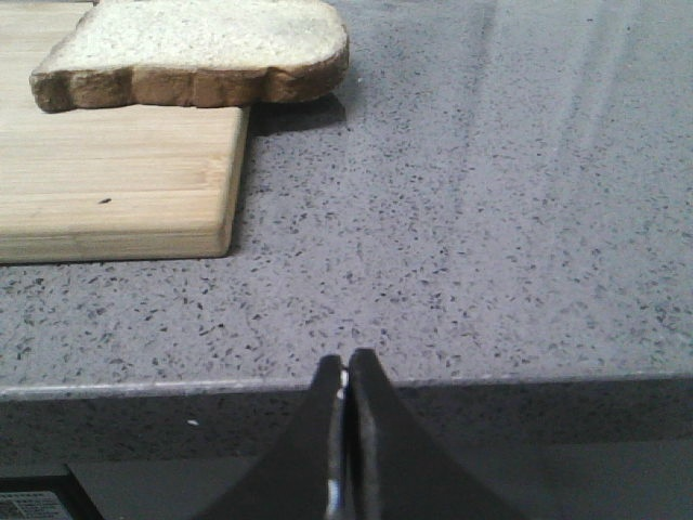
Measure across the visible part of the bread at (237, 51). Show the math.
True size: about 13.8 cm
Edge pixels: (47, 57), (348, 49)
Apparent size = sqrt((348 - 47)^2 + (57 - 49)^2) = 301 px
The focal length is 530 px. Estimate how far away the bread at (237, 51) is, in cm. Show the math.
Depth = focal length * true size / apparent size = 530 * 13.8 / 301 = 24.3 cm
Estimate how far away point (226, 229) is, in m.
0.19
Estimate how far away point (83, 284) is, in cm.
18.3
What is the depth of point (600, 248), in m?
0.20
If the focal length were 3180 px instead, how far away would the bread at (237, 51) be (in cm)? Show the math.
Depth = focal length * true size / apparent size = 3180 * 13.8 / 301 = 145.8 cm
